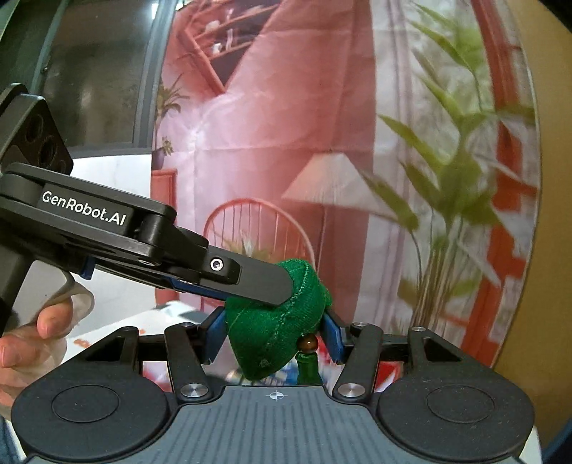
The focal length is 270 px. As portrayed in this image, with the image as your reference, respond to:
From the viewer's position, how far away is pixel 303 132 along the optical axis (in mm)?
626

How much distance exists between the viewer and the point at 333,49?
52.8 cm

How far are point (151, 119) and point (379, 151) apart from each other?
4.381 feet

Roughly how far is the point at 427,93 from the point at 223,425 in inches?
25.28

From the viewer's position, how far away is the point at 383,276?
0.589 m

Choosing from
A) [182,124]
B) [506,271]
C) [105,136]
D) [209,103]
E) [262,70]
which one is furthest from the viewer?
[105,136]

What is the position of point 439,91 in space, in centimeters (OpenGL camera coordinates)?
(35.2, 34.4, -42.2)

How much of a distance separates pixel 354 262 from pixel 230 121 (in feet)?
1.812

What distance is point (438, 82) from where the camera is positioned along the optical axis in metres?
0.415

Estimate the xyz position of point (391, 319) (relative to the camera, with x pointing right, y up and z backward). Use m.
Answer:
(0.282, -0.166, -0.595)

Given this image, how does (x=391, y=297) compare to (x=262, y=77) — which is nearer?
(x=391, y=297)

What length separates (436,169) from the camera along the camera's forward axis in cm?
47.3

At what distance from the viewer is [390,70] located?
0.469 meters

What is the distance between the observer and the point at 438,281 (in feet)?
1.676

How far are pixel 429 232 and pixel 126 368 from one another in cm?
58.6

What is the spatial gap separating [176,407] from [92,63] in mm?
1833

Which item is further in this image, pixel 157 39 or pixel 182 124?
pixel 157 39

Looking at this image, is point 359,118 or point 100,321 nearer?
point 359,118

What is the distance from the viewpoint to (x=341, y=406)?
0.174 feet

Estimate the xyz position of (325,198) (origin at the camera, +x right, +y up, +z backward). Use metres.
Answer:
(0.119, 0.128, -0.631)

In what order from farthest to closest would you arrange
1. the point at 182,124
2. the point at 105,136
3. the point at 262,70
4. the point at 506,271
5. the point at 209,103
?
the point at 105,136 > the point at 182,124 > the point at 209,103 > the point at 262,70 > the point at 506,271

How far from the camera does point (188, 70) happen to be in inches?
32.89

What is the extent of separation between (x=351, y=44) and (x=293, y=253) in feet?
1.898
